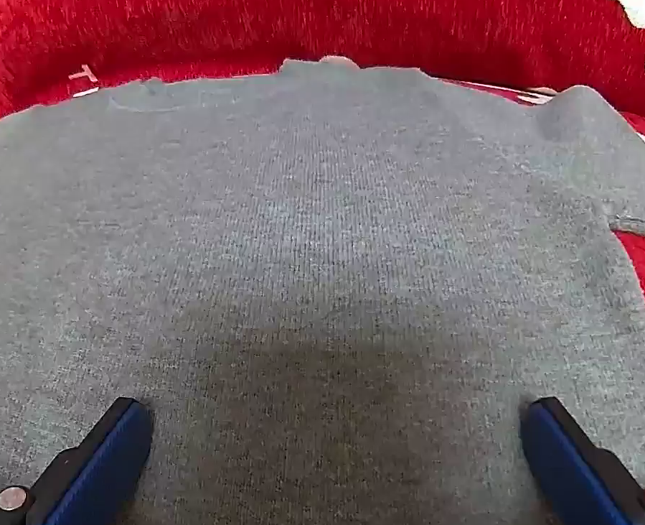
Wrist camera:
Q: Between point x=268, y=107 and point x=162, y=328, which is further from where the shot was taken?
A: point x=268, y=107
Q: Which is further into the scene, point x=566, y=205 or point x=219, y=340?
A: point x=566, y=205
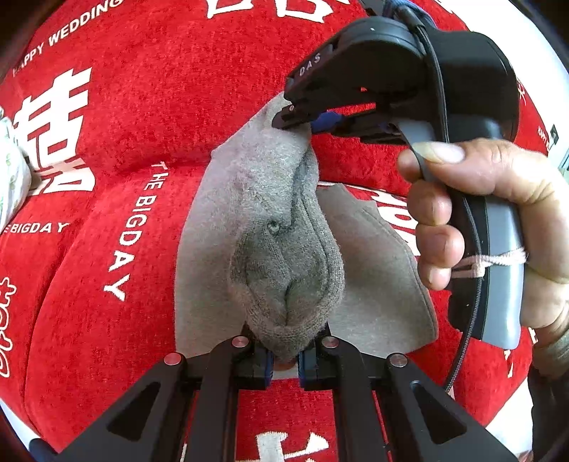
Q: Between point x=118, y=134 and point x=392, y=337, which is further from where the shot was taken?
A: point x=118, y=134
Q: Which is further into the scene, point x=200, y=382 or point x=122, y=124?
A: point x=122, y=124
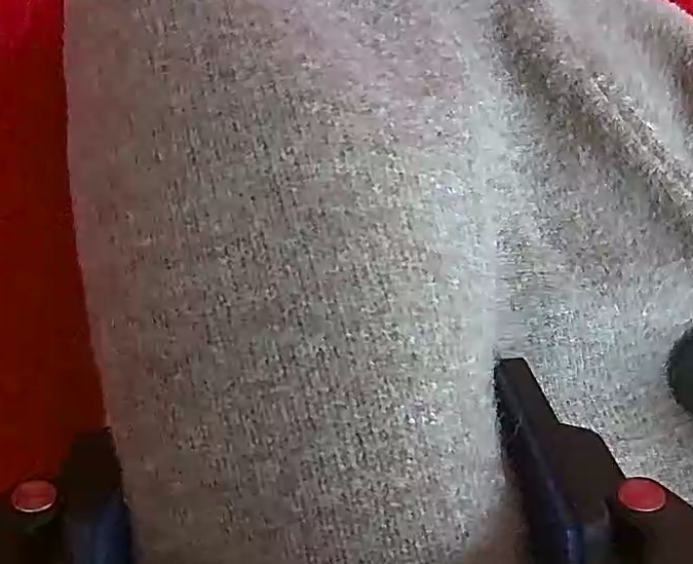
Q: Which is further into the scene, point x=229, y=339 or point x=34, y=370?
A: point x=34, y=370
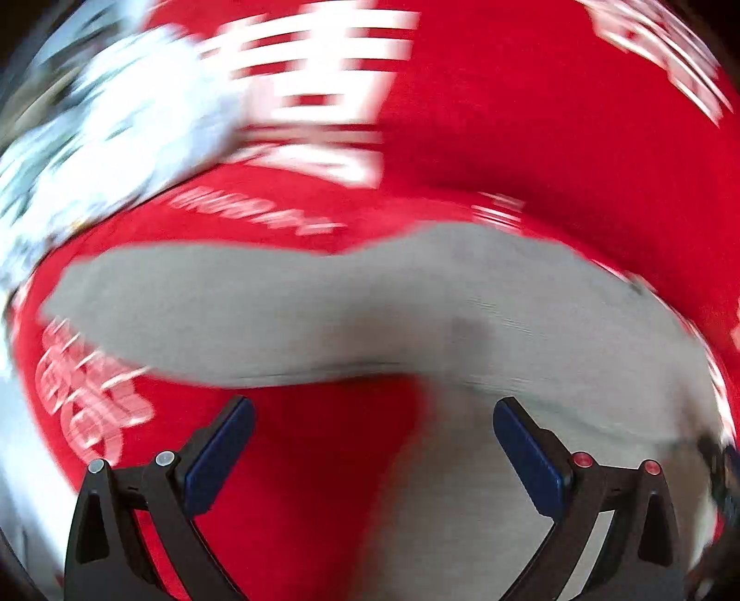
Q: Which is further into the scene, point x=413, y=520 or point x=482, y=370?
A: point x=482, y=370
